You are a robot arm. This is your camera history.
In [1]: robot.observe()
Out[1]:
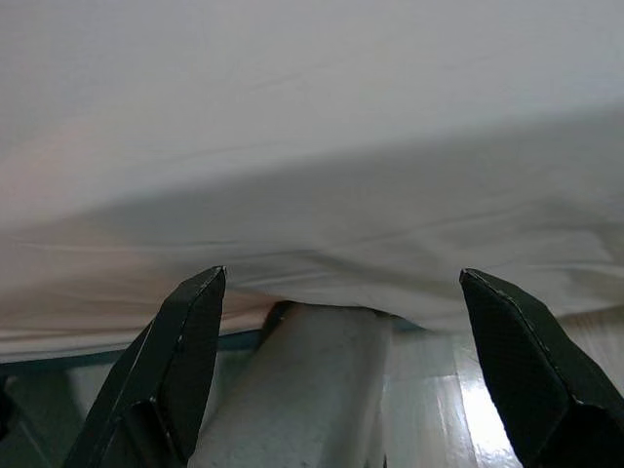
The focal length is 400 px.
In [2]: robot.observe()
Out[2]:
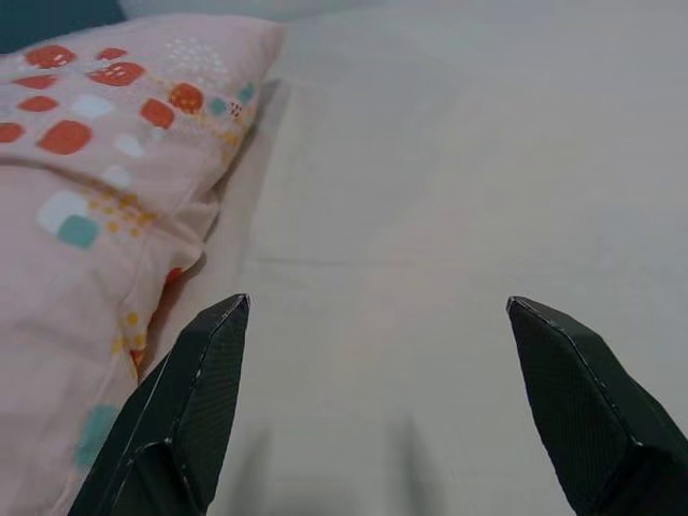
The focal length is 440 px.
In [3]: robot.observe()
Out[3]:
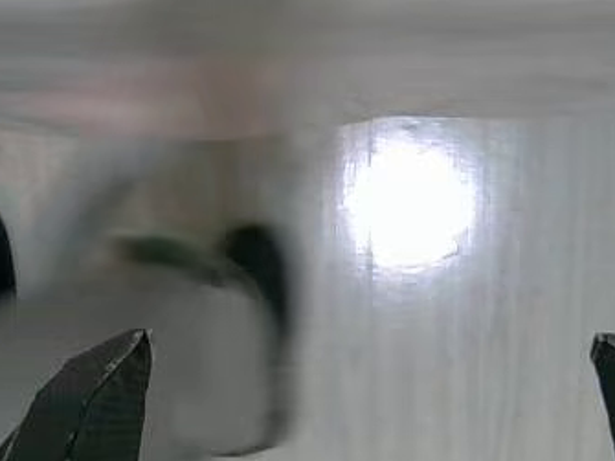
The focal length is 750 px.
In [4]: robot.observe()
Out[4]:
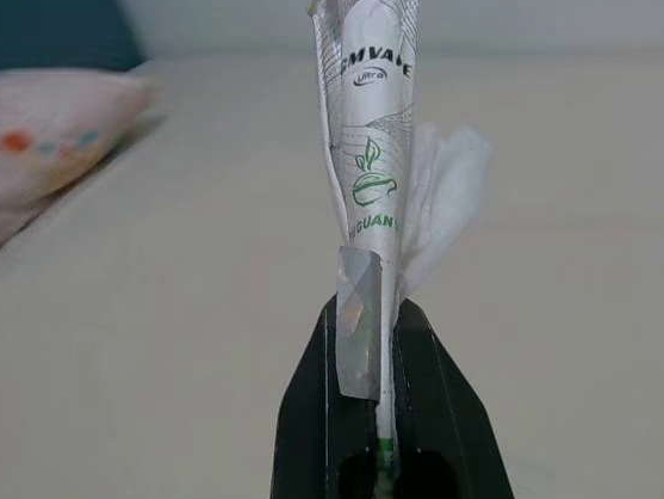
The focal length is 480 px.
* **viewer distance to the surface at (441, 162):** 129mm.
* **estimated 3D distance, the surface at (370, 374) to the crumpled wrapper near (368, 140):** 60mm.
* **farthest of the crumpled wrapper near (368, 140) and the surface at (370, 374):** The crumpled wrapper near (368, 140).
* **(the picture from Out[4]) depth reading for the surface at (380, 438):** 73mm.
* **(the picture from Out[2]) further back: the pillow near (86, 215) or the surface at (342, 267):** The surface at (342, 267).
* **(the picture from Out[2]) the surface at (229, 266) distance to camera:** 368mm.
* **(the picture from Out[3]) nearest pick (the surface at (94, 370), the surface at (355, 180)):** The surface at (94, 370).
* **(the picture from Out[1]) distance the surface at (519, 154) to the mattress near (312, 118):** 78mm.
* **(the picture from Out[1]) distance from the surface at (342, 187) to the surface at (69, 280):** 142mm.
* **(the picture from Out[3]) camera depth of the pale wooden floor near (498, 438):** 629mm.
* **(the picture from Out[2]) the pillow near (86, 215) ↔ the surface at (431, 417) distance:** 248mm.
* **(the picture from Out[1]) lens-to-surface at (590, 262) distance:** 222mm.
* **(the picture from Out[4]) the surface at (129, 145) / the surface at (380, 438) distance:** 841mm.
